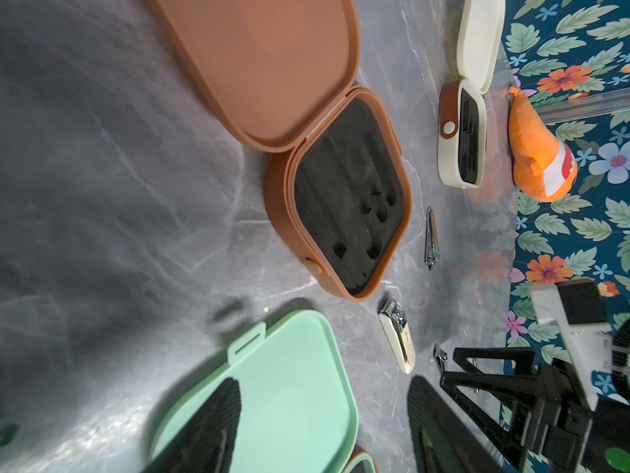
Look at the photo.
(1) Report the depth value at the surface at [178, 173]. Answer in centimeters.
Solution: about 11.5 cm
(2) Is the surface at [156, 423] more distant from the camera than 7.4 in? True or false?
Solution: false
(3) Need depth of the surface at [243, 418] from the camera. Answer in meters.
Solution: about 0.140 m
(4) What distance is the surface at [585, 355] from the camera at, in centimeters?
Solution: about 19.6 cm
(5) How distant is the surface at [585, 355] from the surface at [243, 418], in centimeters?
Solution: about 25.5 cm
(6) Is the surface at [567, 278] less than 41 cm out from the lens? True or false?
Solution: false
